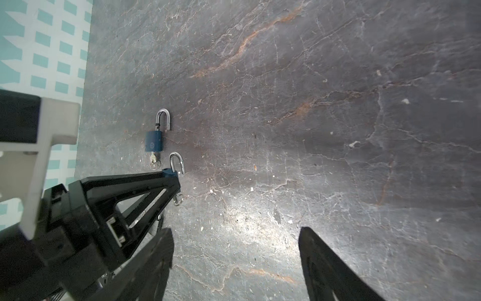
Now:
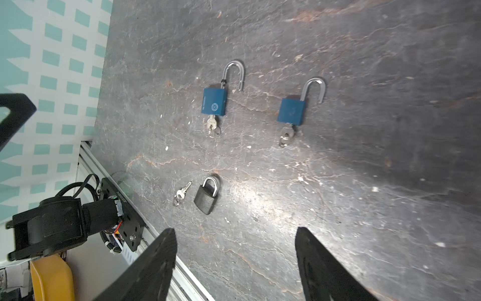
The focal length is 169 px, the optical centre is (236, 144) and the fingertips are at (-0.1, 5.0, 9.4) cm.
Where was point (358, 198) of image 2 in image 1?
[244, 198]
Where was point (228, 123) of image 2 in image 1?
[165, 156]
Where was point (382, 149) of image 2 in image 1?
[250, 159]
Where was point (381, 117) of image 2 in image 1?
[247, 136]
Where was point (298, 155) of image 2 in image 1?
[208, 173]
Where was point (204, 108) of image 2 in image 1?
[146, 147]
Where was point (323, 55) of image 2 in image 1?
[212, 98]
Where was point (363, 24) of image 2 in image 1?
[229, 76]
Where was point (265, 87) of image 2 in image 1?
[184, 125]
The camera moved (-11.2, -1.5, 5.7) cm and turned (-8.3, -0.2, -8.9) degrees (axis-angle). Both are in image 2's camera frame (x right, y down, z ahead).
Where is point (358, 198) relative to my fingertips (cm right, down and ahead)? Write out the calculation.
Same point in image 1: (244, 198)
Lens distortion: small
Without the rotation = (244, 198) rotated by (8.3, 0.2, 8.9) degrees = (238, 173)
Parallax in x = 238 - 358 = -120 px
Pixels from centre = 238 - 236 = 2 px
Depth = (focal length · move right - pixels from centre · move ahead) / parallax = (169 · (-11.2) - 2 · 5.7) / (-120) = (-1892.8 - 11.4) / (-120) = -1904.2 / (-120) = 15.9 cm
Right of the camera ≈ 11.5 cm
Down from the camera ≈ 4.8 cm
Offset = (right, down, depth) - fingertips = (11.5, 4.8, 15.9) - (-0.1, 5.0, 9.4) = (11.6, -0.2, 6.5) cm
Between the fingers? no
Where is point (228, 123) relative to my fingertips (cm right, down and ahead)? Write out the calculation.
Same point in image 1: (165, 156)
Lens distortion: small
Without the rotation = (165, 156) rotated by (8.3, 0.2, 8.9) degrees = (166, 120)
Parallax in x = 166 - 228 = -62 px
Pixels from centre = 166 - 236 = -70 px
Depth = (focal length · move right - pixels from centre · move ahead) / parallax = (169 · (-11.2) - (-70) · 5.7) / (-62) = (-1892.8 - (-399)) / (-62) = -1493.8 / (-62) = 24.1 cm
Right of the camera ≈ -1.1 cm
Down from the camera ≈ -2.8 cm
Offset = (right, down, depth) - fingertips = (-1.1, -2.8, 24.1) - (-0.1, 5.0, 9.4) = (-1.0, -7.8, 14.7) cm
Between the fingers? no
